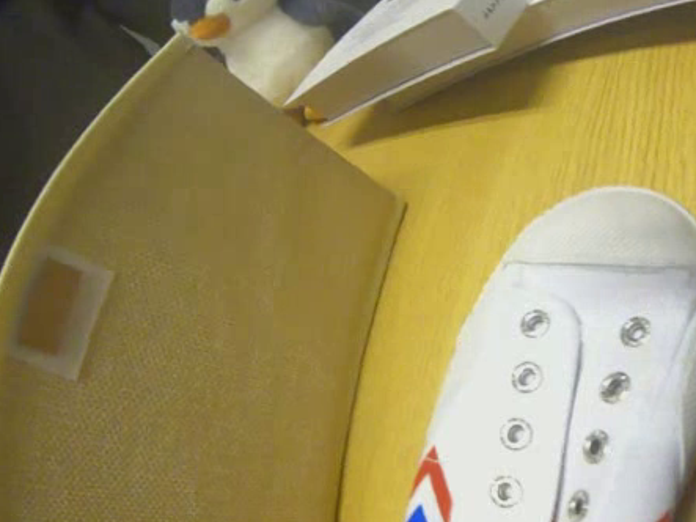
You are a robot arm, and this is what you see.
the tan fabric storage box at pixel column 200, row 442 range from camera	177 mm.
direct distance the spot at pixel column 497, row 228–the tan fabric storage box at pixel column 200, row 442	166 mm.
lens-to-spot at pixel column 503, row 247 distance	228 mm.
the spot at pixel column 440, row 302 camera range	238 mm.
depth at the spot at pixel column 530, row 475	120 mm.
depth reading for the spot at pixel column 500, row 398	138 mm.
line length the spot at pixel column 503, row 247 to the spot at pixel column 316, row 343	97 mm.
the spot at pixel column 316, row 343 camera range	232 mm.
